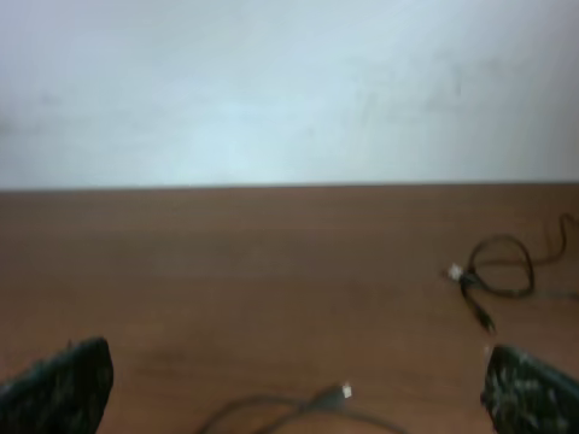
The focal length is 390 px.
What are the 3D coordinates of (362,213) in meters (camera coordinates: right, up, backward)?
(0.113, 0.005, -0.602)

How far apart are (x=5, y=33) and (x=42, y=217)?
0.302 m

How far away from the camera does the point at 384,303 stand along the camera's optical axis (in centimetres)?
44.1

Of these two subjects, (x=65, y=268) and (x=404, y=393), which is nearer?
(x=404, y=393)

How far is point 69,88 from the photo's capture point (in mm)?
673

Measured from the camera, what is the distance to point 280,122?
651 mm

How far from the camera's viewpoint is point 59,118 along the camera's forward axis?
0.706m

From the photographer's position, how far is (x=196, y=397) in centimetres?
36.7

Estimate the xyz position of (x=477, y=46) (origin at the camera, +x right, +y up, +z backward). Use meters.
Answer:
(0.268, 0.243, -0.545)

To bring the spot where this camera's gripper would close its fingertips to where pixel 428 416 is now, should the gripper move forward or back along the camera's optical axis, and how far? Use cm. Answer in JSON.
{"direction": "forward", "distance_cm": 23.2}

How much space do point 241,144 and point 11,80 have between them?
0.408 m

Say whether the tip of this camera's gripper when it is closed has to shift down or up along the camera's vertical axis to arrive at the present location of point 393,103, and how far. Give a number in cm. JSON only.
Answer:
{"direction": "up", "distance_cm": 21.3}

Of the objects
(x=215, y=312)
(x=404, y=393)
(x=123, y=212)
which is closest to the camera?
(x=404, y=393)

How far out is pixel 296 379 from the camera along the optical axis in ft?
1.220

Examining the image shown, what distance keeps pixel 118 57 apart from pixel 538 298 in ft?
2.236

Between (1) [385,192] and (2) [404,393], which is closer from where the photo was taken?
(2) [404,393]

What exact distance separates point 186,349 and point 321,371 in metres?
0.145

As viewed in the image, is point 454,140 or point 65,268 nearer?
point 65,268

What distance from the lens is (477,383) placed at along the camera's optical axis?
0.347 metres

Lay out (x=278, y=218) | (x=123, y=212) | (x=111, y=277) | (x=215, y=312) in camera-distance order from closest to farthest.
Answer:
(x=215, y=312) < (x=111, y=277) < (x=278, y=218) < (x=123, y=212)

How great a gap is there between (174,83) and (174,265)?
0.995 feet

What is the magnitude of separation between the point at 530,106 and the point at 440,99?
0.134m

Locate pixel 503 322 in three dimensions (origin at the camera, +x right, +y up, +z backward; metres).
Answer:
(0.224, -0.111, -0.400)

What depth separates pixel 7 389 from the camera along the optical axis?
0.067 meters

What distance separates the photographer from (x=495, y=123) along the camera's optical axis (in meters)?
0.599

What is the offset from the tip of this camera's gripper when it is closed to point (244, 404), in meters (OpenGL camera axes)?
(-0.044, -0.135, -0.260)

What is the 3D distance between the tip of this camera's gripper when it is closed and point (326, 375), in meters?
0.301
